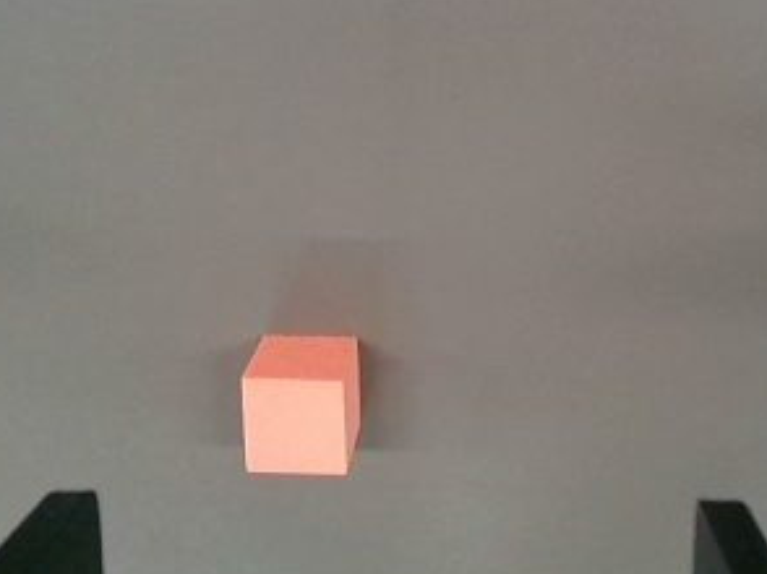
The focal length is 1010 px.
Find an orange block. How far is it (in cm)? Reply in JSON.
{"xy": [301, 387], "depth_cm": 58.4}
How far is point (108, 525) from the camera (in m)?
0.68
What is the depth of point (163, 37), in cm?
58.8
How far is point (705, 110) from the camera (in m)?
0.59
